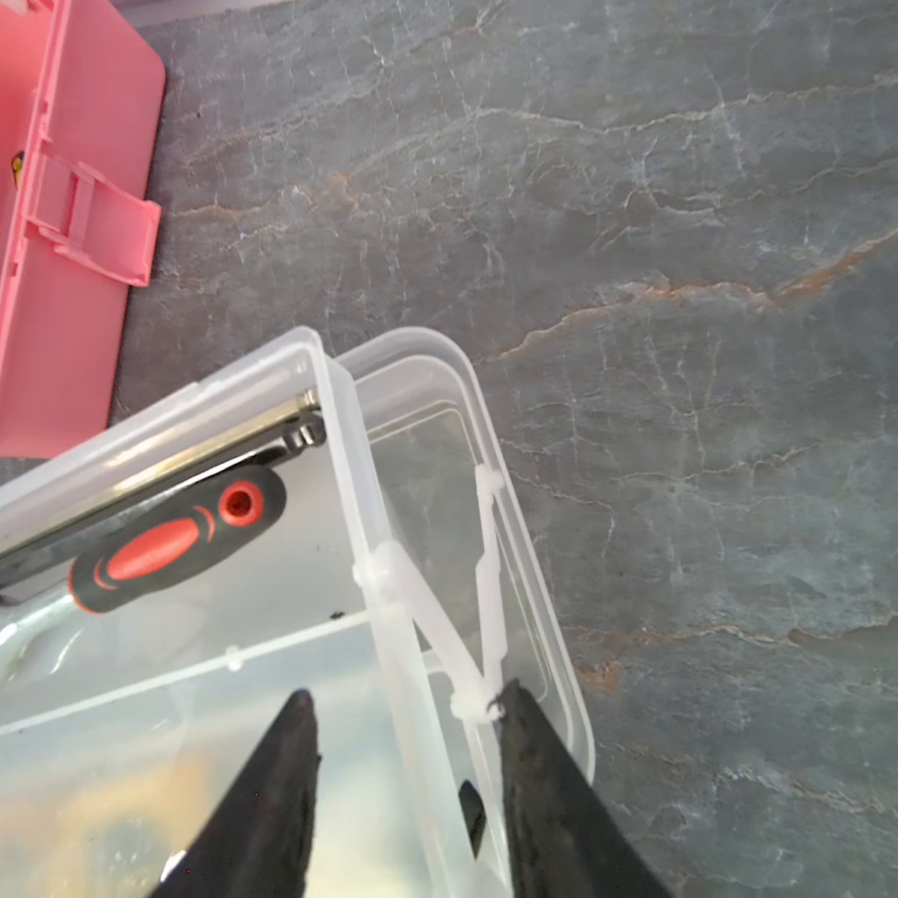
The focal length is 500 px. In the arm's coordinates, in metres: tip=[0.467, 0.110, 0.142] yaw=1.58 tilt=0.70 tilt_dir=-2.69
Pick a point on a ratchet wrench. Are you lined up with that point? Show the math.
Ratchet wrench: pixel (118, 575)
Spot straight below the gripper: (509, 614)
Gap right in the image ≈ -0.116 m
Gap up in the image ≈ 0.019 m
Image right, in the arm's axes = (cos(yaw), sin(yaw)) = (cos(1.58), sin(1.58)) = (-0.009, 1.000)
Image up, in the arm's axes = (-sin(yaw), cos(yaw)) = (-1.000, -0.009)
Move = gap right × image right + gap up × image up = -0.116 × (-0.009, 1.000) + 0.019 × (-1.000, -0.009) = (-0.018, -0.116) m
Goal = tip + move = (0.467, 0.110) + (-0.018, -0.116) = (0.449, -0.006) m
Length of the move = √((-0.018)² + (-0.116)²) = 0.117 m
Lined up (within 0.02 m)? 0.117 ≥ 0.02, so no
